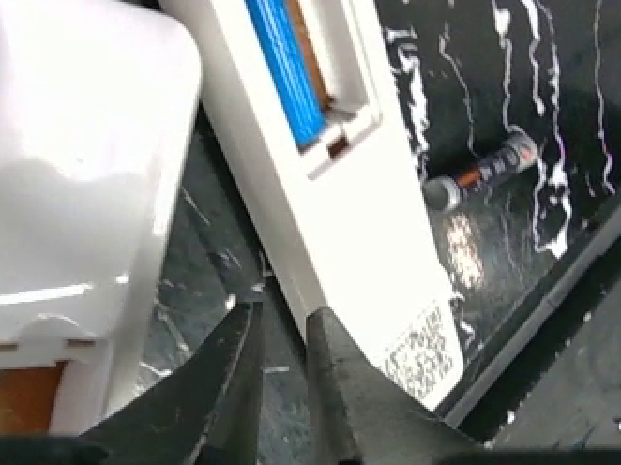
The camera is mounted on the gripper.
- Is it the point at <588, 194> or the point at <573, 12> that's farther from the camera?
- Farther: the point at <588, 194>
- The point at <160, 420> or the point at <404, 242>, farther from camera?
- The point at <404, 242> sits farther back.
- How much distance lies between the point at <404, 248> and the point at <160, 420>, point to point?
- About 0.099 m apart.
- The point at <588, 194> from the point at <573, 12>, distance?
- About 0.073 m, straight-line.
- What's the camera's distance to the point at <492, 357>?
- Roughly 0.274 m from the viewpoint.
